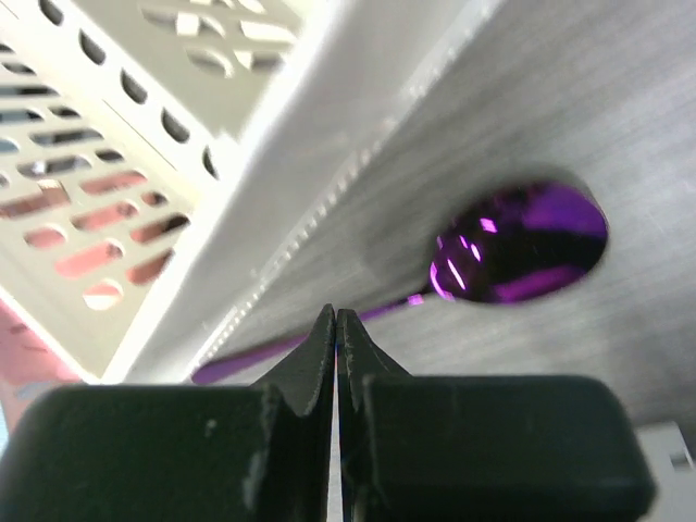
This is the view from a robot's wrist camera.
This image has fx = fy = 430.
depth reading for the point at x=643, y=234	0.125 m
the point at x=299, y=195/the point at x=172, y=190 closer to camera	the point at x=299, y=195
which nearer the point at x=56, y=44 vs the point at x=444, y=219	the point at x=444, y=219
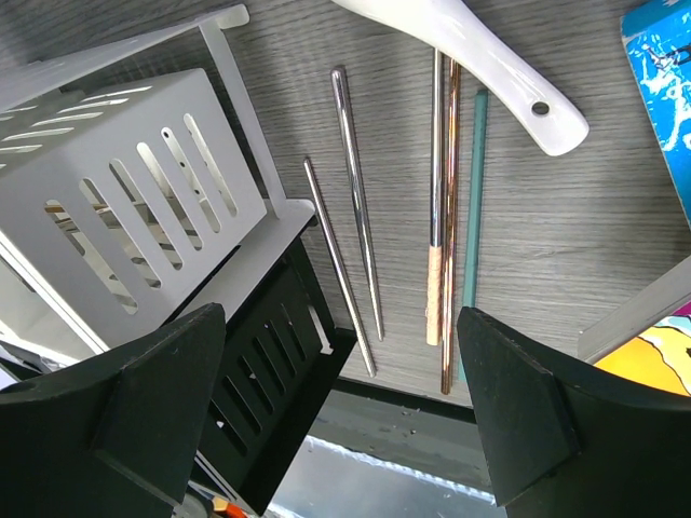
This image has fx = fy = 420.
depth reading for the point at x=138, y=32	0.214 m
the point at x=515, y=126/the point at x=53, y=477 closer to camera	the point at x=53, y=477
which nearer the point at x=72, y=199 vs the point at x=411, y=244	the point at x=72, y=199
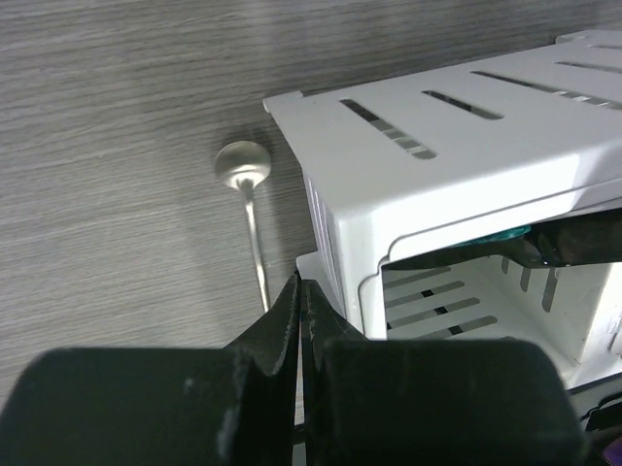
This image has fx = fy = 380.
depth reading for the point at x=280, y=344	0.082 m
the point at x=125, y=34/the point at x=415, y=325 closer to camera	the point at x=125, y=34
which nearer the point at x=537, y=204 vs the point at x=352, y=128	the point at x=537, y=204
